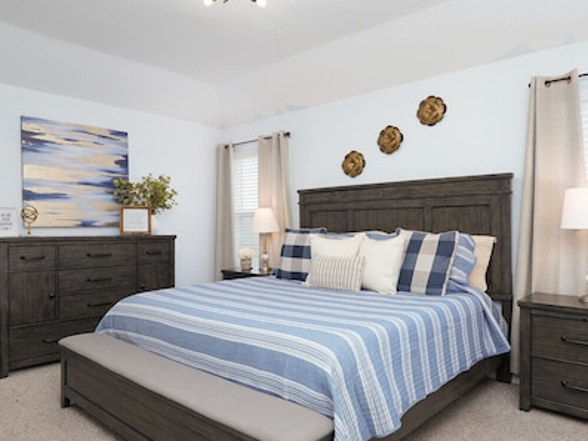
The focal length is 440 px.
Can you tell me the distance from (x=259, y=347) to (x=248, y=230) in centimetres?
355

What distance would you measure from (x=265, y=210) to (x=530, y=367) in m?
2.83

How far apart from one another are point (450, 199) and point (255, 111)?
2.52 metres

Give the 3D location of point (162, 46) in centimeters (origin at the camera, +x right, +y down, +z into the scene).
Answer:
(-118, -155, 396)

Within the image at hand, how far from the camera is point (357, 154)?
4.36 meters

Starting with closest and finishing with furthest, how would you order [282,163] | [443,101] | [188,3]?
[188,3] → [443,101] → [282,163]

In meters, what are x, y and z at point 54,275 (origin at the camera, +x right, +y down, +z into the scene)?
(-2.05, 0.47, 3.71)

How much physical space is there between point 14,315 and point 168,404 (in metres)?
2.29

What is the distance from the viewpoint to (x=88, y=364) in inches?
99.1

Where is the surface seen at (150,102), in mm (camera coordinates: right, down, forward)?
(-1566, -1275, 4809)

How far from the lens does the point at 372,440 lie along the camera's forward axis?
1.92m

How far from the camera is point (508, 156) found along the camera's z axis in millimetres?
3469

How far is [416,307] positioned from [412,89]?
2.23 m

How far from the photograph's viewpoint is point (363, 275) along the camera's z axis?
318 centimetres

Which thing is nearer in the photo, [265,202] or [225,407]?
[225,407]

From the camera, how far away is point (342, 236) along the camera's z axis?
3.66 meters

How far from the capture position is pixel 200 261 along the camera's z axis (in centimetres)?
545

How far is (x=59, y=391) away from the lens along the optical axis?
121 inches

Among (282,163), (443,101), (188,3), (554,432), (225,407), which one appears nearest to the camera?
(225,407)

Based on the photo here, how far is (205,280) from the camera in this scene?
5511 mm

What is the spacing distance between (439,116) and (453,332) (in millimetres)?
1987

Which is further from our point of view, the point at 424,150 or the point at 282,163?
the point at 282,163

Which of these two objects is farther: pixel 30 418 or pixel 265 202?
pixel 265 202
